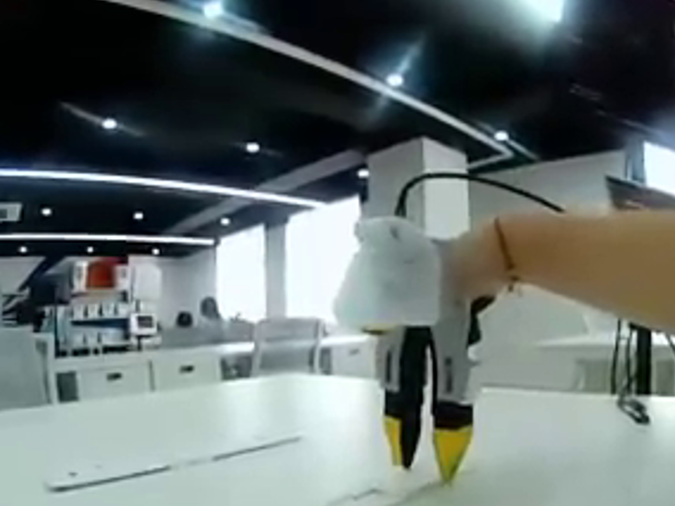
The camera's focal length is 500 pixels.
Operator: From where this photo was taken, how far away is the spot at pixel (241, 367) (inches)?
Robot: Approximately 109.9 in
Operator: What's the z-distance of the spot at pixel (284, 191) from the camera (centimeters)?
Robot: Approximately 603.8 cm
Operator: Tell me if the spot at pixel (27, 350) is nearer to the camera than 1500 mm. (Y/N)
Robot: Y
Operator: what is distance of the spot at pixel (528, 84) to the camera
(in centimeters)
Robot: Approximately 367.9 cm
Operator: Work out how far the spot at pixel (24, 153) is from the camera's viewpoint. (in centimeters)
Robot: Approximately 430.9 cm
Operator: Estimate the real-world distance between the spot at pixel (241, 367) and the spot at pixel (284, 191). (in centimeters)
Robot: Approximately 353.1 cm
